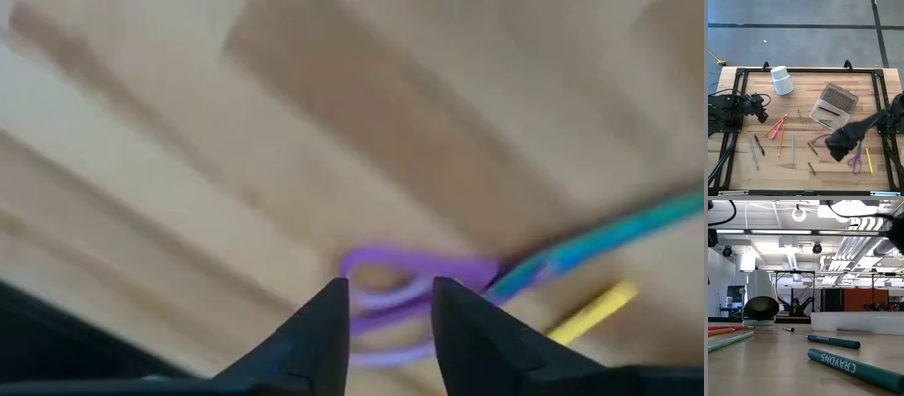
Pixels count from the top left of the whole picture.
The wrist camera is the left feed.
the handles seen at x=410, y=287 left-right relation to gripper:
right
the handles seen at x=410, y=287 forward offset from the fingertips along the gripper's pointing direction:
80 mm
